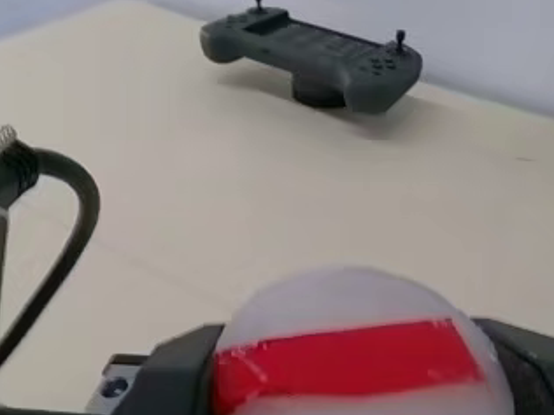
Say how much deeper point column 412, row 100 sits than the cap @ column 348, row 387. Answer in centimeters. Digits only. 60.0
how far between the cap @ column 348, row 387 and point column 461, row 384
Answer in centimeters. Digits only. 1.3
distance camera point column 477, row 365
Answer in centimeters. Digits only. 7.9
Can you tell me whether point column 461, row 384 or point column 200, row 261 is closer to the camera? point column 461, row 384
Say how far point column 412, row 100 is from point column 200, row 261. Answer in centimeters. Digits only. 31.9
